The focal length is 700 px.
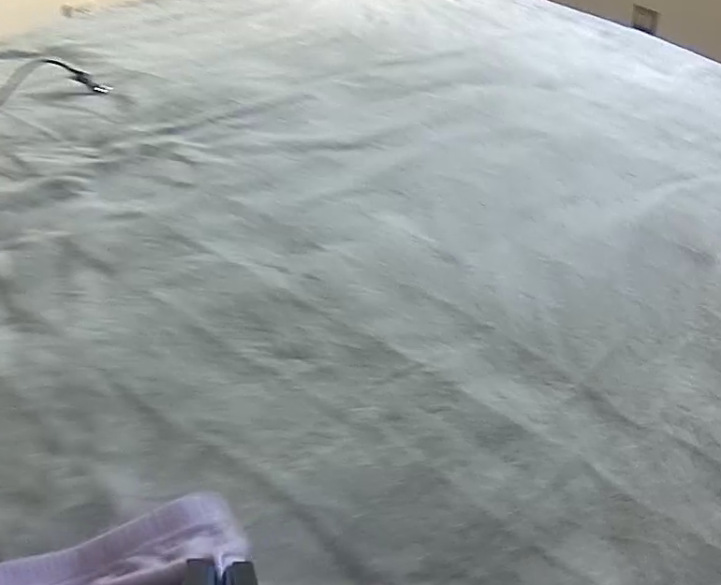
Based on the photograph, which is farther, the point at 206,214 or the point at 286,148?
the point at 286,148

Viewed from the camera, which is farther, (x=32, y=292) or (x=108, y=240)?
(x=108, y=240)

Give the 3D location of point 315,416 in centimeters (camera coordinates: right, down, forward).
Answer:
(-2.3, 6.5, 36.1)

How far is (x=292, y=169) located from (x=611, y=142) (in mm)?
366

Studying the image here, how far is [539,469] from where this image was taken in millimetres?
345

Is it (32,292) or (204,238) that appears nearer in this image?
(32,292)

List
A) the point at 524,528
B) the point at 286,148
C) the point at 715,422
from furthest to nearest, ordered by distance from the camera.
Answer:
the point at 286,148 → the point at 715,422 → the point at 524,528

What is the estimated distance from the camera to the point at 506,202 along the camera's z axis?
57.5 centimetres

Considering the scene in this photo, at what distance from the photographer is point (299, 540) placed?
297 millimetres

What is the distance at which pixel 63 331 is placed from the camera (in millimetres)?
396

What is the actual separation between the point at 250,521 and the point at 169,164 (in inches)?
14.90

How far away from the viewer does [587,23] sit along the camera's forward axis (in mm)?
1226

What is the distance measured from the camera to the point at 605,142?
2.368ft

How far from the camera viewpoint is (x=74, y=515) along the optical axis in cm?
29.2

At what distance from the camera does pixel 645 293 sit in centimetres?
48.8

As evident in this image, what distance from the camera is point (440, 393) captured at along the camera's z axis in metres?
0.382

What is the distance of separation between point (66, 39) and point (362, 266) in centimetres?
70.9

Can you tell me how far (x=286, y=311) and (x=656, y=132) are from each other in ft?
1.880

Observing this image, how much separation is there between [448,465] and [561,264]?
0.224 m

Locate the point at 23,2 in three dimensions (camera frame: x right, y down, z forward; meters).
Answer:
(-0.790, -0.766, 1.502)

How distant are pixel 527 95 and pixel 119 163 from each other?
490 mm

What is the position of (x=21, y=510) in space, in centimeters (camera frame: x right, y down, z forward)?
(-15.9, 10.1, 28.9)

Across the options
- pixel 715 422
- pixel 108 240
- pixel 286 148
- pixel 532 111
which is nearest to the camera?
pixel 715 422
